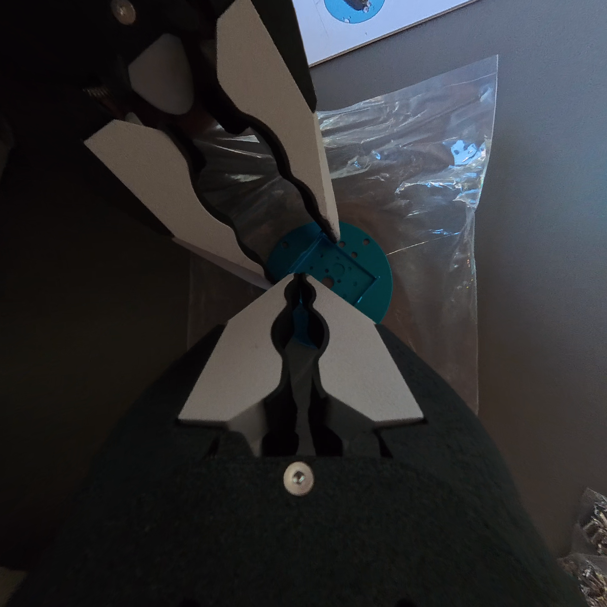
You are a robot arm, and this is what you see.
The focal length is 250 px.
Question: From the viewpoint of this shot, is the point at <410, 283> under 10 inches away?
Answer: yes

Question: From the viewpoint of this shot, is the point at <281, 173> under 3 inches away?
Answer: no

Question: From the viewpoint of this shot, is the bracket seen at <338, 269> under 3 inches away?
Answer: no

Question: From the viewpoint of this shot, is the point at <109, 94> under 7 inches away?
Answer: yes

